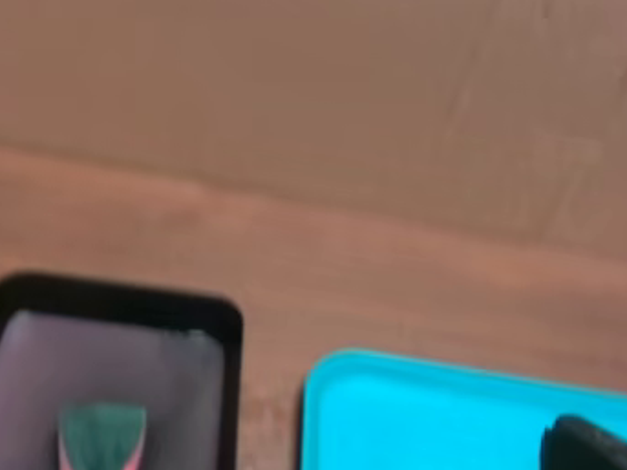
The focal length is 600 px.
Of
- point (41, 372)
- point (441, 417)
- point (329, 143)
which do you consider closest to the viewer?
point (41, 372)

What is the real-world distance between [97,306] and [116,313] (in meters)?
0.01

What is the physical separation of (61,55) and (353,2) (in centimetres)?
28.3

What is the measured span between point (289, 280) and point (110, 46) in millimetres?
281

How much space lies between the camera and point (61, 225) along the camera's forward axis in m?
0.53

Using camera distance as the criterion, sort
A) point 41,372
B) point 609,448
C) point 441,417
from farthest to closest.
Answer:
point 441,417 → point 41,372 → point 609,448

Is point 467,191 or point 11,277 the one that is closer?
point 11,277

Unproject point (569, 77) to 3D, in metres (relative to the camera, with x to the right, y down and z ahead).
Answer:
(0.235, -0.146, 0.573)

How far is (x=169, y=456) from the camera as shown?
0.39 meters

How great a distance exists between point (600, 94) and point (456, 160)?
142mm

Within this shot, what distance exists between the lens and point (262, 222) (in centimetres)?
60.5

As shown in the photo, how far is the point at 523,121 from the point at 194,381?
400 millimetres

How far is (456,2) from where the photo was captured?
531 mm

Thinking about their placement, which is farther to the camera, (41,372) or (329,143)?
(329,143)

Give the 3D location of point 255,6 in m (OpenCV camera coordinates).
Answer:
(-0.054, -0.206, 0.531)

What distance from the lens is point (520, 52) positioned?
558mm

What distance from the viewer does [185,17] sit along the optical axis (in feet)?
1.76

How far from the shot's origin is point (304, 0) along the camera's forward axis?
1.733 ft

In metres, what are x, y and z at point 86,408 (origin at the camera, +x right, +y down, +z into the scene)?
(-0.143, 0.110, 0.363)

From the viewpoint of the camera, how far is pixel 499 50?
55.7 cm

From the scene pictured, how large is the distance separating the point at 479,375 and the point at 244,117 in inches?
12.80

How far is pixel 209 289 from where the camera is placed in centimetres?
51.4
